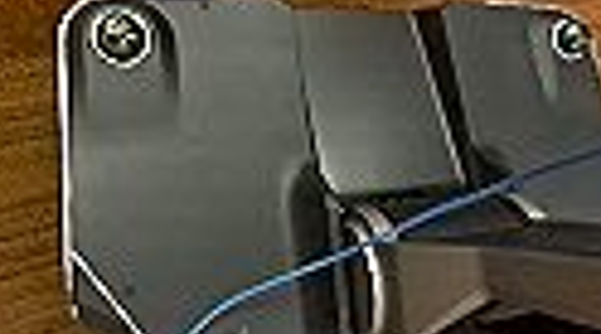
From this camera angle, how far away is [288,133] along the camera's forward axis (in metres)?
0.433

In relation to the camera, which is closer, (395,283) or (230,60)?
(395,283)

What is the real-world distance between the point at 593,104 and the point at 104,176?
0.585 metres

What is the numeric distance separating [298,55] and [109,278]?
275 mm

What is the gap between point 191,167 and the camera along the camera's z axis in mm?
406

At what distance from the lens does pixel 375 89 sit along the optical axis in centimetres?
51.1

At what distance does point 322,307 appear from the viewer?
0.390 meters

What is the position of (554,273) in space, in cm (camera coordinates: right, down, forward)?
(13.5, 5.7, 23.0)

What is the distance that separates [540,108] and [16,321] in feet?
2.458

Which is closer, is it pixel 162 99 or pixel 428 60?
pixel 162 99

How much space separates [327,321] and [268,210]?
0.366ft

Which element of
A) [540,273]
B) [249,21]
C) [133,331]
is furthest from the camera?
[249,21]

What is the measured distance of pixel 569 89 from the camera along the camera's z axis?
21.86 inches

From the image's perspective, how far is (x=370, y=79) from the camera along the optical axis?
1.680 ft

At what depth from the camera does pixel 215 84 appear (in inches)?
16.86

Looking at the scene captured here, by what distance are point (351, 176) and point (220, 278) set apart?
0.562ft

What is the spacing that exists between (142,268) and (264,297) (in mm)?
106

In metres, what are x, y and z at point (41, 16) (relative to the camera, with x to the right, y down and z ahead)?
(-0.384, -0.223, 0.659)

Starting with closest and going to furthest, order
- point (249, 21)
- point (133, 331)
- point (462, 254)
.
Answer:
point (462, 254) → point (133, 331) → point (249, 21)

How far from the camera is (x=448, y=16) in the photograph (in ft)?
1.734

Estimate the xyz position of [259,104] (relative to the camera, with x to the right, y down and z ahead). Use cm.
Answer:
(-4.0, -6.2, 43.4)

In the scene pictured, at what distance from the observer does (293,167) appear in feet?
1.392

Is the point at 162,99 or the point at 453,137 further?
the point at 453,137
